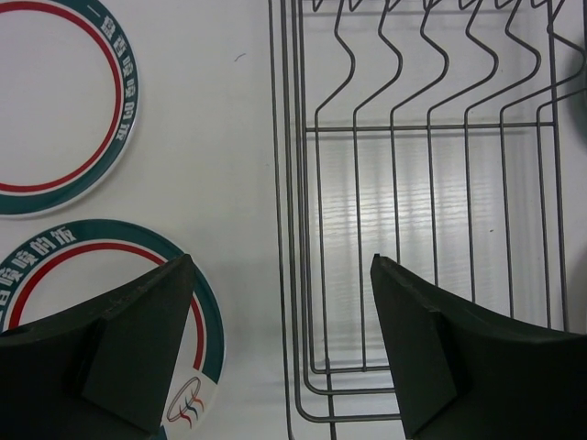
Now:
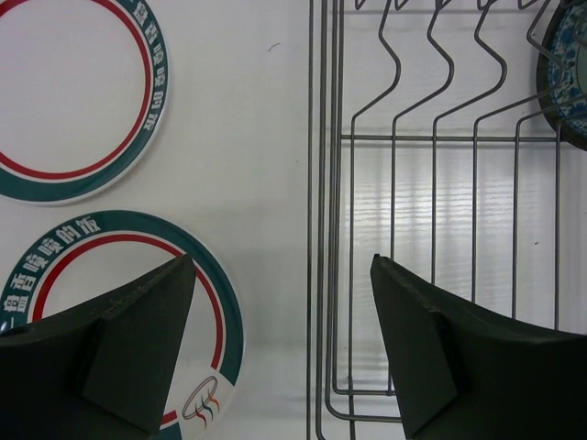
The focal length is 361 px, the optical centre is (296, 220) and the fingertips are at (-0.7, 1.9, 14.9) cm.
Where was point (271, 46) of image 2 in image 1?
[237, 56]
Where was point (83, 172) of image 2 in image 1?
[54, 184]
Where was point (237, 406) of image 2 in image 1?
[220, 403]
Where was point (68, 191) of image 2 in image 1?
[40, 203]
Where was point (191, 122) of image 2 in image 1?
[163, 130]
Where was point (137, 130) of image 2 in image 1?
[109, 141]
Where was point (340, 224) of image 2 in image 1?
[310, 221]
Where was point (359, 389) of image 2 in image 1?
[336, 368]
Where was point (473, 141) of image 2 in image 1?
[427, 130]
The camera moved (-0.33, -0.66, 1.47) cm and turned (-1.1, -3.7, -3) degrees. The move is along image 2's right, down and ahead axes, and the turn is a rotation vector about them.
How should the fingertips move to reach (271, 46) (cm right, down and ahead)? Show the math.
Match in image 1: (237, 56)
Lens distortion: small
Without the rotation = (237, 56) rotated by (1.1, 3.7, 3) degrees = (269, 47)
Parallax in x = 269 - 271 = -2 px, too small to triangulate
Depth: about 28.9 cm
Right of the camera: about -2.1 cm
Down from the camera: about -14.1 cm
Offset = (right, down, depth) - fingertips = (-2.1, -14.1, 28.9) - (-0.7, 1.9, 14.9) = (-1.4, -16.0, 14.0) cm
Would closing now pinch that exact spot? no
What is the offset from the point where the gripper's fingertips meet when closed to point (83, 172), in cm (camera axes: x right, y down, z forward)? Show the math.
Match in image 1: (54, 184)
Lens distortion: small
Without the rotation = (54, 184) rotated by (1.1, 3.7, 3) degrees = (88, 167)
Parallax in x = 88 - 83 = 5 px, too small to triangulate
Depth: about 29.0 cm
Right of the camera: about -17.4 cm
Down from the camera: about -3.9 cm
Offset = (right, down, depth) - fingertips = (-17.4, -3.9, 29.0) - (-0.7, 1.9, 14.9) = (-16.7, -5.8, 14.1) cm
Would closing now pinch that exact spot? no
